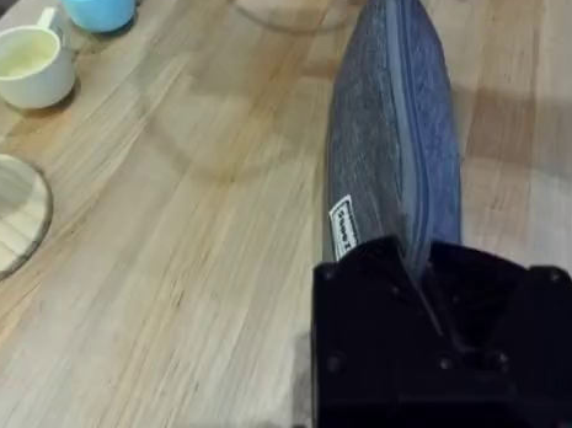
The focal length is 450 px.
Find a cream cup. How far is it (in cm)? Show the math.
Pixel: (25, 58)
Opposite edges: (11, 28), (51, 105)
Apparent size = √((51 − 11)² + (105 − 28)²) = 87 px
Real size ≈ 6.2 cm
Distance = focal length × real size / apparent size = 450 × 6.2 / 87 = 32.1 cm
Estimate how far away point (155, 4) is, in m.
0.403
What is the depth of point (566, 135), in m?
0.329
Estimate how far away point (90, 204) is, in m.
0.295
